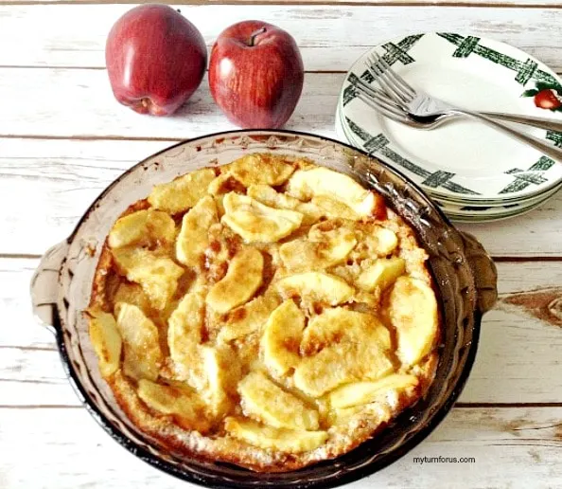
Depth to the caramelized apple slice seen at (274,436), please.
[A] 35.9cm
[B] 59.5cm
B
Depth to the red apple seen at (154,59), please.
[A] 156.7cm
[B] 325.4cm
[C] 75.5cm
C
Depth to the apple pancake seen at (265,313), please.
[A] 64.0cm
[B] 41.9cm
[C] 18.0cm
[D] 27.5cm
A
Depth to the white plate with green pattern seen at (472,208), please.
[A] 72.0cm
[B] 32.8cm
A
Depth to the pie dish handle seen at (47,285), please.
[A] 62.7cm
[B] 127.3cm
A
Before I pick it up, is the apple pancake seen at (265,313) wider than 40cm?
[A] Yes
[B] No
B
